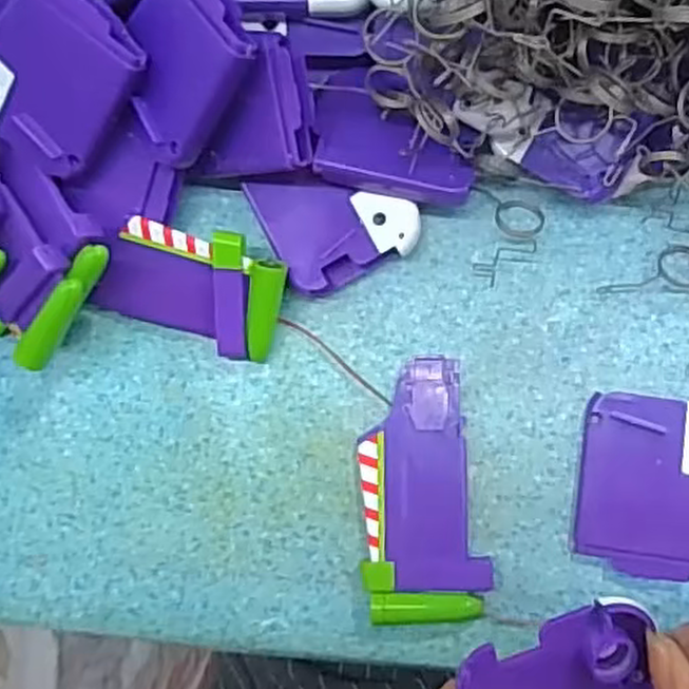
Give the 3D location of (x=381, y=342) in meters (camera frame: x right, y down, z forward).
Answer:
(0.015, -0.001, 0.299)

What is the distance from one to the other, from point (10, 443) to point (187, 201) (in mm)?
113

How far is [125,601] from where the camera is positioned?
1.011ft

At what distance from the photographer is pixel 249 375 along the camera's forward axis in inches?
12.06

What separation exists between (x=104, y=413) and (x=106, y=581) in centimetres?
6.1

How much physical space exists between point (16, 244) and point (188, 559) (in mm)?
128

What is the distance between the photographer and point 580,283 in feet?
0.94

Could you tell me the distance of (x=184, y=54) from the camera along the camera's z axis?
0.27m

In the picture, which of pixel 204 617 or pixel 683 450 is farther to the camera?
pixel 204 617

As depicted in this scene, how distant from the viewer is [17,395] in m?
0.32

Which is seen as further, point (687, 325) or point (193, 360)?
point (193, 360)

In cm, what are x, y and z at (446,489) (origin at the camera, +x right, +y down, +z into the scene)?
(3.7, 5.0, 28.5)

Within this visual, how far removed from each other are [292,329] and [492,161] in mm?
97

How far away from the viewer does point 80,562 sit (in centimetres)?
31.3

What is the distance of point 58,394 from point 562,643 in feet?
0.68

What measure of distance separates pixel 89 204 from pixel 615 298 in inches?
7.74

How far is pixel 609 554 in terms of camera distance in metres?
0.28

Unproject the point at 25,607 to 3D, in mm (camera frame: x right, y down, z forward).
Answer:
(-114, 94, 315)

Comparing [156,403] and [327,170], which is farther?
[156,403]

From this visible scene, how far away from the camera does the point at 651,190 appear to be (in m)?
0.28

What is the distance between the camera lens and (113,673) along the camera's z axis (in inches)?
27.42
